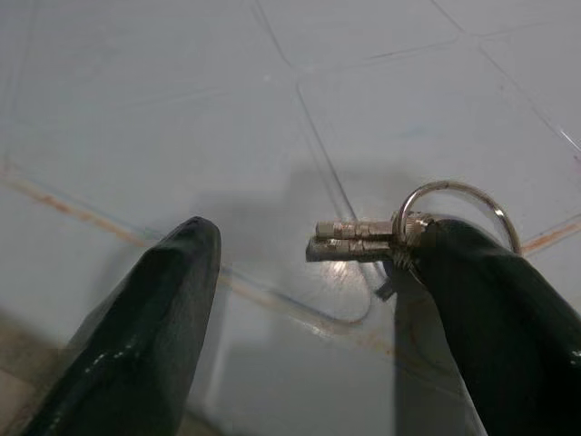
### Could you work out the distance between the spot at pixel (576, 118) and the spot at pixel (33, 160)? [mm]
209 mm

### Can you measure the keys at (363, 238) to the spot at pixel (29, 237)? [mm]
100 mm

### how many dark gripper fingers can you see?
There are two dark gripper fingers in view.

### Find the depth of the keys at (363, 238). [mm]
113 mm

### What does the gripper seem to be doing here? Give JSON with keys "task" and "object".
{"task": "picking up or placing", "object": "small keys on a ring"}

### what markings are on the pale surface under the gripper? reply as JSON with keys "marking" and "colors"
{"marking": "thin lines and scuffs", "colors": ["dark grey", "orange-brown"]}

